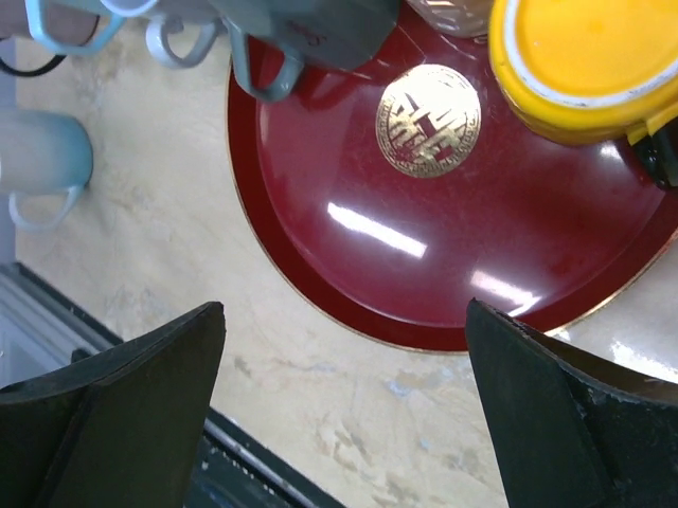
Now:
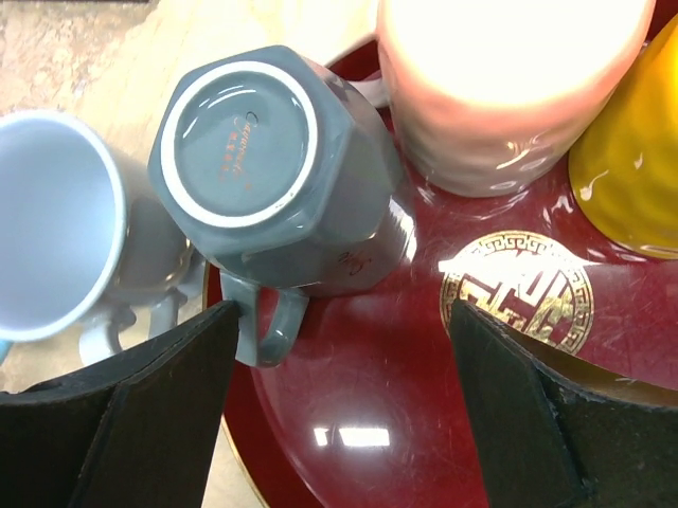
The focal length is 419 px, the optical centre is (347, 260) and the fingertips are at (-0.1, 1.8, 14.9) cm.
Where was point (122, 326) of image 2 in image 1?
[171, 30]
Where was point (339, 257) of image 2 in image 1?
[285, 21]
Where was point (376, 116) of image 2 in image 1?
out of view
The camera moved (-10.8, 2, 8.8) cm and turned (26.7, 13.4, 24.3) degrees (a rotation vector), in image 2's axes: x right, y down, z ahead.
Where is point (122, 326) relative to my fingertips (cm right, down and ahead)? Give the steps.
Match in image 1: (171, 30)
Lens distortion: small
Without the rotation = (171, 30) rotated by (-26.7, -13.4, -24.3) degrees = (21, 339)
Parallax in x = 21 - 122 = -101 px
Pixels from centre = 21 - 347 = -326 px
Depth = (focal length × move right - pixels from centre × move ahead) / parallax = (419 × (-10.8) - (-326) × 8.8) / (-101) = (-4525.2 - (-2868.8)) / (-101) = -1656.4 / (-101) = 16.4 cm
Right of the camera = (x - centre x) × depth / focal length = (122 - 347) × 16.4 / 419 = -8.8 cm
Down from the camera = (y - centre y) × depth / focal length = (326 - 260) × 16.4 / 419 = 2.6 cm
From the fingertips = (right, down, depth) - fingertips = (-8.8, 2.6, 16.4) - (-0.1, 1.8, 14.9) = (-8.7, 0.8, 1.5) cm
Between the fingers? no
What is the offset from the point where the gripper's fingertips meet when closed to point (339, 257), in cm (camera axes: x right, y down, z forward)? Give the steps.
Match in image 1: (285, 21)
Lens distortion: small
Without the rotation = (285, 21) rotated by (-26.7, -13.4, -24.3) degrees = (143, 288)
Parallax in x = 143 - 339 = -196 px
Pixels from centre = 143 - 347 = -204 px
Depth = (focal length × move right - pixels from centre × move ahead) / parallax = (419 × (-10.8) - (-204) × 8.8) / (-196) = (-4525.2 - (-1795.2)) / (-196) = -2730 / (-196) = 13.9 cm
Right of the camera = (x - centre x) × depth / focal length = (339 - 347) × 13.9 / 419 = -0.3 cm
Down from the camera = (y - centre y) × depth / focal length = (257 - 260) × 13.9 / 419 = -0.1 cm
From the fingertips = (right, down, depth) - fingertips = (-0.3, -0.1, 13.9) - (-0.1, 1.8, 14.9) = (-0.2, -1.9, -1.0) cm
Between the fingers? no
